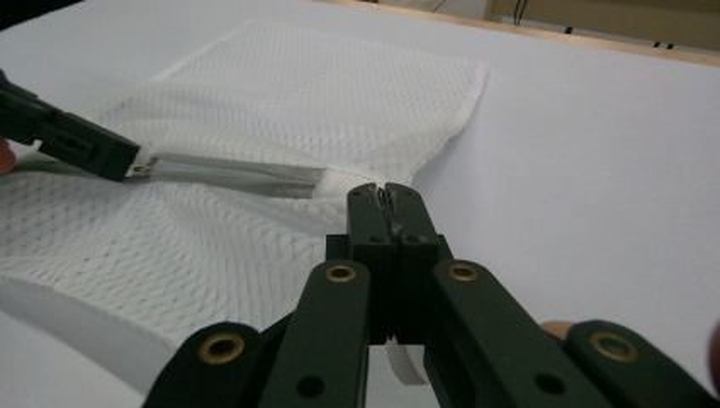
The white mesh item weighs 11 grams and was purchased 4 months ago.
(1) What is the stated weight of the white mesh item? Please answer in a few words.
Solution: 11 grams
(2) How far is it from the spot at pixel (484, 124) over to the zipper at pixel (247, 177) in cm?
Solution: approximately 18.5 cm
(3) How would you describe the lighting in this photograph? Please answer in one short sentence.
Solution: The lighting is soft and rather dim.
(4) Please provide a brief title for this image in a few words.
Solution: Grippers Handling a White Mesh Bag
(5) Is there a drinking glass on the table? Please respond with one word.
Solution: No
